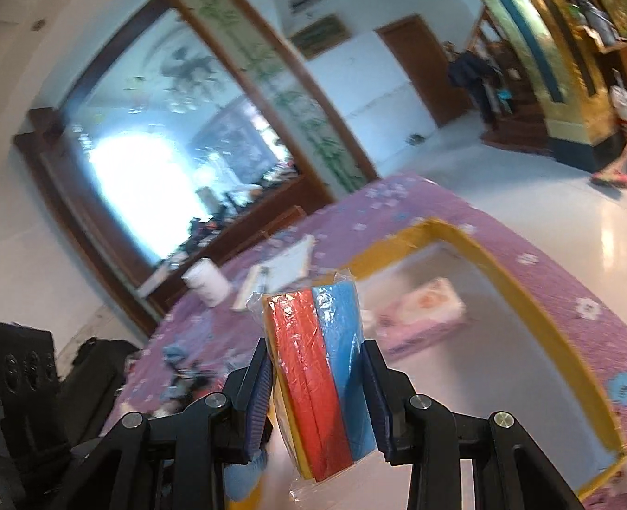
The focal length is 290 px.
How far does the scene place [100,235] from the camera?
141.3cm

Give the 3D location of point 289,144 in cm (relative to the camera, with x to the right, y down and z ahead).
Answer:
(-11.0, -51.4, 125.3)

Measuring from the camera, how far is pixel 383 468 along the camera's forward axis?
0.491 ft

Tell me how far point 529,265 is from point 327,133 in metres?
1.303

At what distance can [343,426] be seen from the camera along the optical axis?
102 mm

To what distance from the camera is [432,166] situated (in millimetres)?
2916

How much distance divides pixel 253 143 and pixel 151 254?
3.325 ft

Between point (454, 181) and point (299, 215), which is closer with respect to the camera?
point (299, 215)

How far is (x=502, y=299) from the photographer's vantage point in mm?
196

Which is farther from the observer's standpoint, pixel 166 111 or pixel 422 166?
pixel 422 166

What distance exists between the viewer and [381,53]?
12.192 feet

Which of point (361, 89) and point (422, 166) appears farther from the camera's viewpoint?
point (361, 89)

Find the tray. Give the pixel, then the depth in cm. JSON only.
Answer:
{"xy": [520, 361], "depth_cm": 14.9}

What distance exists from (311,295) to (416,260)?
0.252 meters

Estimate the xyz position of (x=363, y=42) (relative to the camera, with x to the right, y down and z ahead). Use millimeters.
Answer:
(805, -3461, 3648)

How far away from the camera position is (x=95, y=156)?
1448mm

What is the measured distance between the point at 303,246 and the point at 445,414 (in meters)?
0.594

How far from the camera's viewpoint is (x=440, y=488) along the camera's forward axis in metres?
0.041
